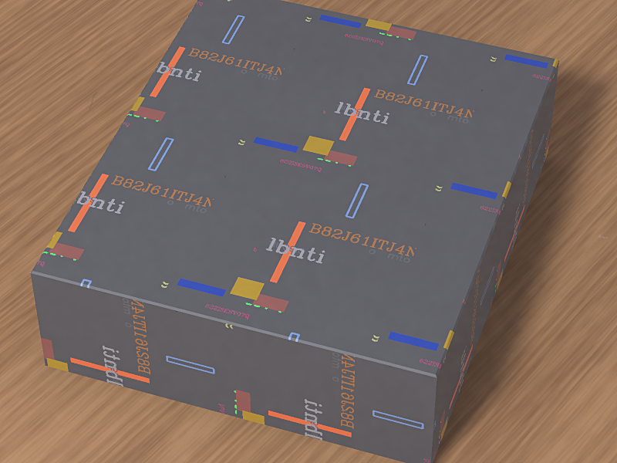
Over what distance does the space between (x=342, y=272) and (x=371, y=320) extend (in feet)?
0.092

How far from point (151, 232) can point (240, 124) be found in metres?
0.074

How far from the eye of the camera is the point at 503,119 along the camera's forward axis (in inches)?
32.15

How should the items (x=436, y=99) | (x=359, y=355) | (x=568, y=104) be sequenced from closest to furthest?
(x=359, y=355)
(x=436, y=99)
(x=568, y=104)

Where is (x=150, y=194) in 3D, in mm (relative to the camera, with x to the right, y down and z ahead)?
(-66, -16, 785)

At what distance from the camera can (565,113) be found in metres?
0.908

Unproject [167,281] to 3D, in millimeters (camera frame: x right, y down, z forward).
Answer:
(-56, 20, 750)

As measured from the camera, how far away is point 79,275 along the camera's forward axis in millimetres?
752

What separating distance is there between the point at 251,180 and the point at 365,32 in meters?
0.110

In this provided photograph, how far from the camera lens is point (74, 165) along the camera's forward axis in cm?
88.3

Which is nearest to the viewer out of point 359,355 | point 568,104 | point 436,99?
point 359,355

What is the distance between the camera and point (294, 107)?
823 millimetres

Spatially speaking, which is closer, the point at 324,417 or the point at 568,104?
the point at 324,417

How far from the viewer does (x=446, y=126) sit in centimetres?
81.4

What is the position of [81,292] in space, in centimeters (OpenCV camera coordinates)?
(-9.1, 2.4, 75.2)

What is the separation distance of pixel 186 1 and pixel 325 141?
0.194m

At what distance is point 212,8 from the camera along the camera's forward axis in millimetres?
872

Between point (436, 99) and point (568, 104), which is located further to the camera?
point (568, 104)

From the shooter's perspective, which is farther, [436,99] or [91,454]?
[436,99]

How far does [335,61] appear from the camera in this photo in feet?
2.771

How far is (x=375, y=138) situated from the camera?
809 millimetres

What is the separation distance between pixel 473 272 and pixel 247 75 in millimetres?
154

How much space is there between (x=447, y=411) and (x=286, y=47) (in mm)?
192
